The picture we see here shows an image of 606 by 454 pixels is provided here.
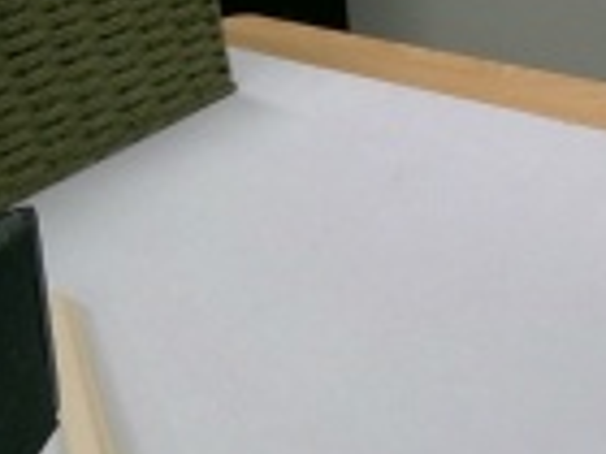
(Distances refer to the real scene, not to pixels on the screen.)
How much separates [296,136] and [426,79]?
127 millimetres

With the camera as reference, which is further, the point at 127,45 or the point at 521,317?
the point at 127,45

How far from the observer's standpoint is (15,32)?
52.2 cm

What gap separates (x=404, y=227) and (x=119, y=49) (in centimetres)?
21.9

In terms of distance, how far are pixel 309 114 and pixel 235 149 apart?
0.055 m

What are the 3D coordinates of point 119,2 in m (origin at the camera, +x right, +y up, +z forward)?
(-0.107, 0.133, 0.562)

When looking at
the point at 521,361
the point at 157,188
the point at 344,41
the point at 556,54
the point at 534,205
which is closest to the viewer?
the point at 521,361

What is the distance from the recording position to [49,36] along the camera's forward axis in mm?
538

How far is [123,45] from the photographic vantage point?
1.873ft

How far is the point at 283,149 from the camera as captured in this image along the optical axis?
560 mm

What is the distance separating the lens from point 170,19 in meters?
0.591

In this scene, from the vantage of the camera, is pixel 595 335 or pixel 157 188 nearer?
pixel 595 335

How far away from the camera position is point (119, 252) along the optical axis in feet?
1.607

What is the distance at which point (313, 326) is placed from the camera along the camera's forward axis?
0.410 metres

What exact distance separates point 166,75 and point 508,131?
21.8cm

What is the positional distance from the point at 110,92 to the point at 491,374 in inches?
12.32

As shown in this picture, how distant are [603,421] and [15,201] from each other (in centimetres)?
35.7

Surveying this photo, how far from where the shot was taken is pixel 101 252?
49.3 centimetres

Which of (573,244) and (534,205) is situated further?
(534,205)

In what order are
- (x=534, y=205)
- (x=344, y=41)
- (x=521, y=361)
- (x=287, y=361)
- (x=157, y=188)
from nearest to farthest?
1. (x=521, y=361)
2. (x=287, y=361)
3. (x=534, y=205)
4. (x=157, y=188)
5. (x=344, y=41)

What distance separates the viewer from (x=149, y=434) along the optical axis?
37.2 cm

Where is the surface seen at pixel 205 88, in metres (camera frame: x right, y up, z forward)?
(-0.062, 0.091, 0.623)

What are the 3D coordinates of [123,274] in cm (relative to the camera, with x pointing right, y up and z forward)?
(-8.6, -2.3, 47.3)
